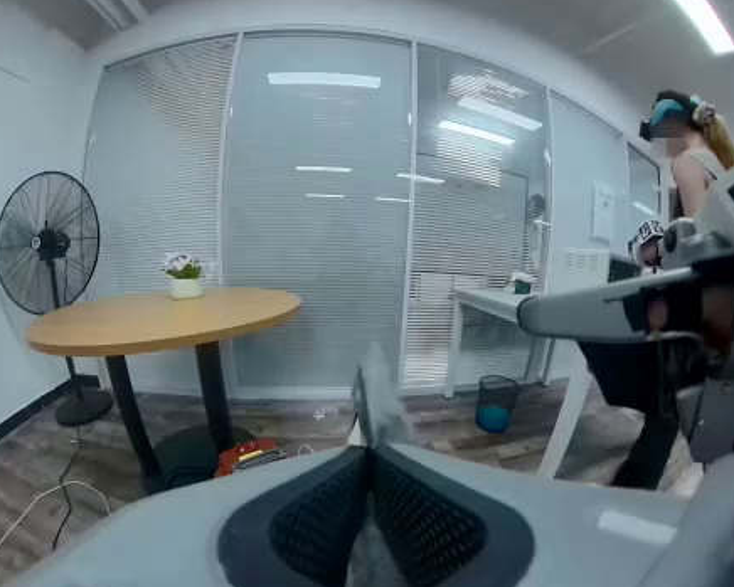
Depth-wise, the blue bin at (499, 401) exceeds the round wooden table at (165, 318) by 0.67 metres.
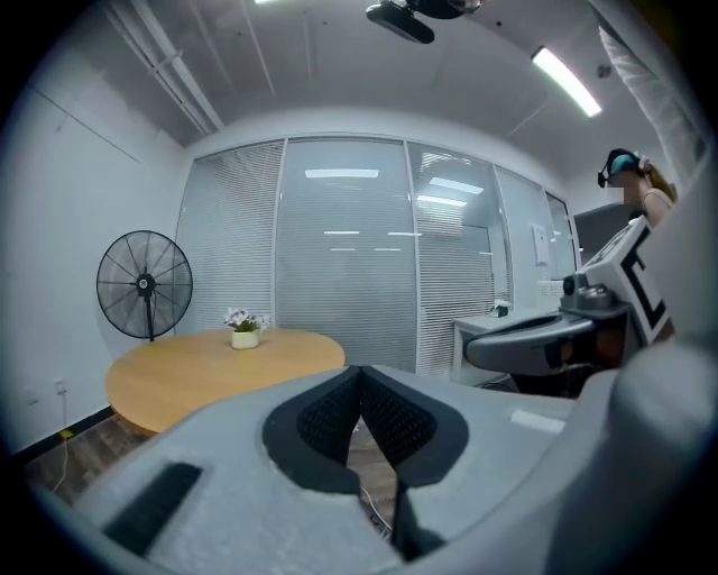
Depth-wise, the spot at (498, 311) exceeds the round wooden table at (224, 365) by 0.66 metres.
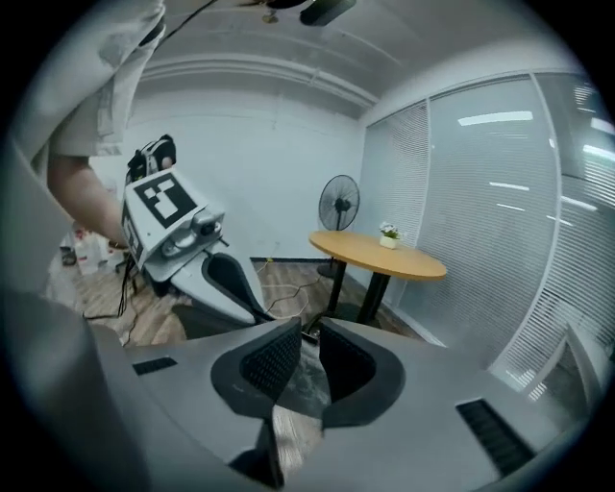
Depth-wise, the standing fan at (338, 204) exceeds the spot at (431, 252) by 0.78 metres.
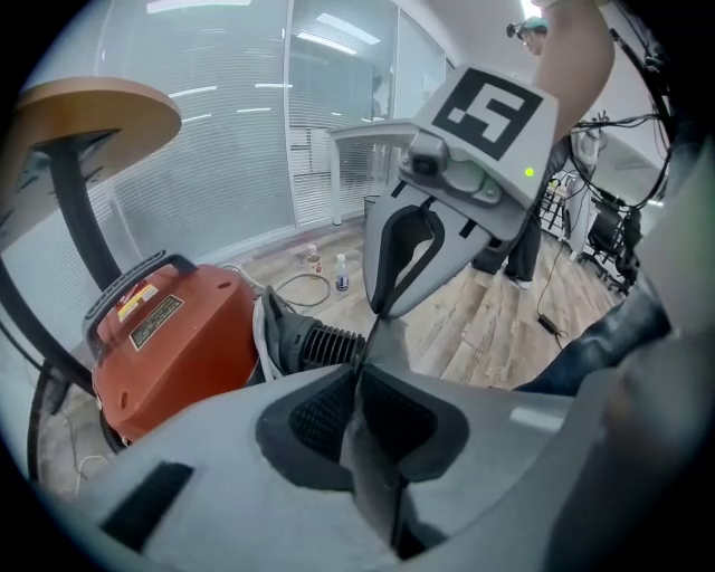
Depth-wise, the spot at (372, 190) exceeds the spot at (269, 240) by 0.44 metres.
